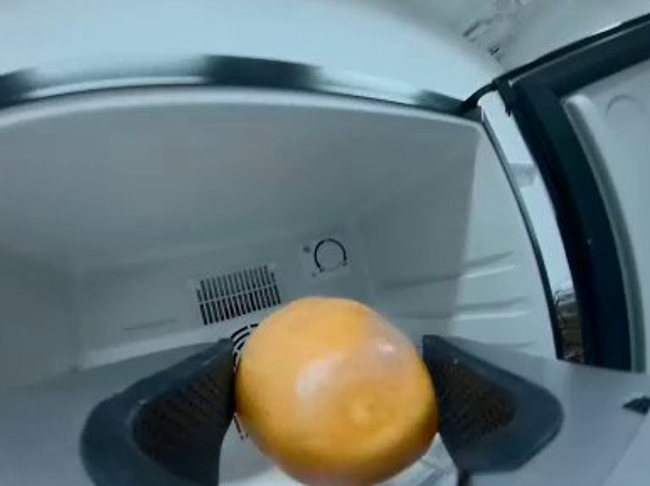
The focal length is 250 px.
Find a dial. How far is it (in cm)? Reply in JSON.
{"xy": [325, 256], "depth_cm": 32.6}
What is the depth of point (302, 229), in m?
0.317
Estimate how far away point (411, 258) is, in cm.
27.5
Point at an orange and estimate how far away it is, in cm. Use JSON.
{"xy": [337, 380], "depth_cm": 6.2}
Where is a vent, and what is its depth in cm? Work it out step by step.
Pixel: (238, 293)
Edge pixels: (199, 303), (276, 285)
Size in pixels = √((276 − 199)² + (303 − 285)²) = 79 px
Real size ≈ 8.7 cm
Distance from the camera = focal length × real size / size in pixels = 250 × 8.7 / 79 = 27.5 cm
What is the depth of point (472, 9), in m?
1.863
